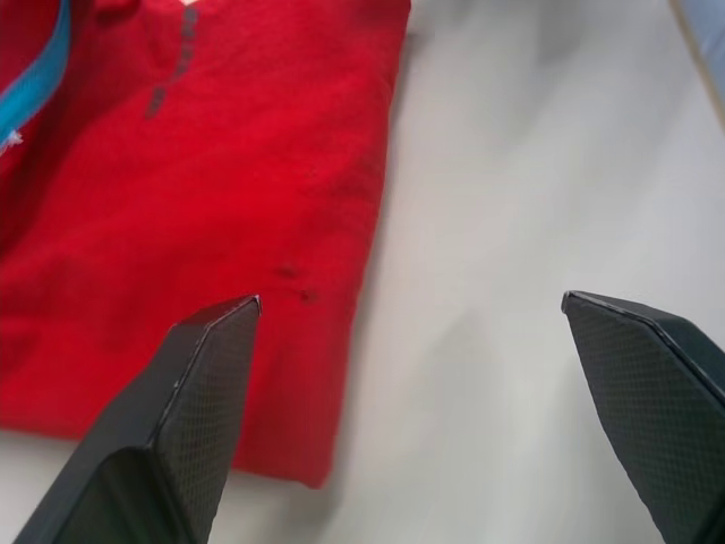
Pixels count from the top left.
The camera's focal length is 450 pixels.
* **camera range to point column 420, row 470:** 116 mm.
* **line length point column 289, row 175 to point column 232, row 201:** 20 mm.
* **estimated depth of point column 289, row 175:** 145 mm.
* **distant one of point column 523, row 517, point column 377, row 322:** Point column 377, row 322.
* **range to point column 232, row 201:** 142 mm.
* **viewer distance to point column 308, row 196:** 138 mm.
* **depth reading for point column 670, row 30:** 188 mm.
